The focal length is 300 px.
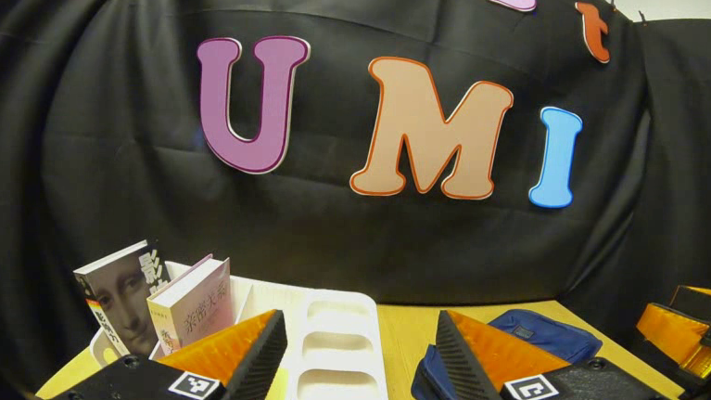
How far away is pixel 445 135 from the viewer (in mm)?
553

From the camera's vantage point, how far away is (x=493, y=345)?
100 mm

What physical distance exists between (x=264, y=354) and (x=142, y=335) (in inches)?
13.77

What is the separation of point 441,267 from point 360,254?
0.645 feet

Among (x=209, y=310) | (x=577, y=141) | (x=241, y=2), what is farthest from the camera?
(x=577, y=141)

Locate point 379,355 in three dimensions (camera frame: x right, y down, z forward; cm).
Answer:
(2.6, 20.7, 30.3)

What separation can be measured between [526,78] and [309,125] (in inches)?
19.55

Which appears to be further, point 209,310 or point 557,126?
point 557,126

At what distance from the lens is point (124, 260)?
0.953 feet

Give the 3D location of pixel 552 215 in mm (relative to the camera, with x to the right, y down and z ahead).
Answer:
(496, 51, 633)

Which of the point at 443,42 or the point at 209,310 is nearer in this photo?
the point at 209,310

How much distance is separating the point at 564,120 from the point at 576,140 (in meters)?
0.073

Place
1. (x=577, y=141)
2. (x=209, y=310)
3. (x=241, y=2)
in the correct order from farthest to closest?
(x=577, y=141)
(x=241, y=2)
(x=209, y=310)

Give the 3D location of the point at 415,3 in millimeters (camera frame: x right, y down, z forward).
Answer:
(119, -456, 473)

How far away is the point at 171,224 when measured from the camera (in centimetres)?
60.6

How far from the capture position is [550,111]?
1.863ft

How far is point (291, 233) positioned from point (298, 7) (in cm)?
53.5

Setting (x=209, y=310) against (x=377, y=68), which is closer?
(x=209, y=310)

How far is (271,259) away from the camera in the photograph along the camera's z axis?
657 millimetres

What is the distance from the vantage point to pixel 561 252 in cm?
65.0

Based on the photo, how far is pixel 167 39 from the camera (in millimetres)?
444

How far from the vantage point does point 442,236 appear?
0.638 meters

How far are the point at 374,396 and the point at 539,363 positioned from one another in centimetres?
25.1
